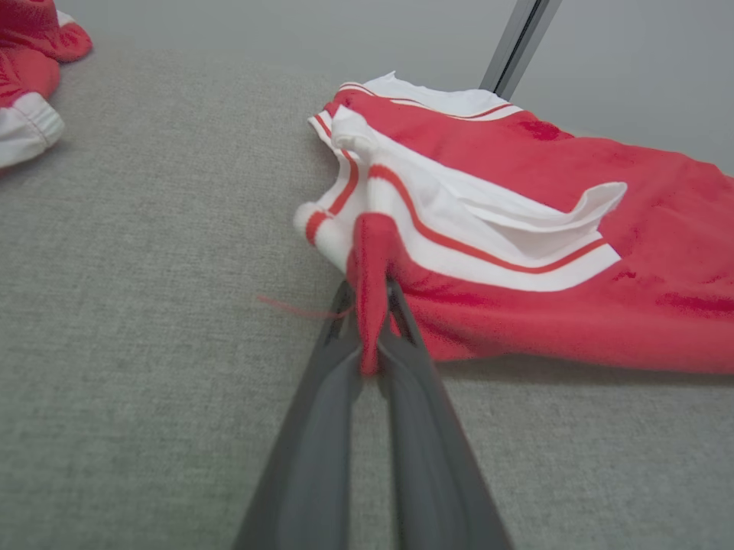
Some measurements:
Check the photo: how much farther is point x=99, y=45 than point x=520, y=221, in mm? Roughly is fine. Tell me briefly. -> The gap is 81mm.
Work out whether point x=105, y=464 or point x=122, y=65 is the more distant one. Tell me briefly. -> It would be point x=122, y=65.
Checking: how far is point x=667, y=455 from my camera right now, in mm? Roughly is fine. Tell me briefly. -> Somewhere near 141mm.
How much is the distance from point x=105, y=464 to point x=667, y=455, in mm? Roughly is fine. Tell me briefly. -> About 196mm, straight-line.
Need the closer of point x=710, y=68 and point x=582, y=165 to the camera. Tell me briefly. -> Point x=582, y=165 is closer.
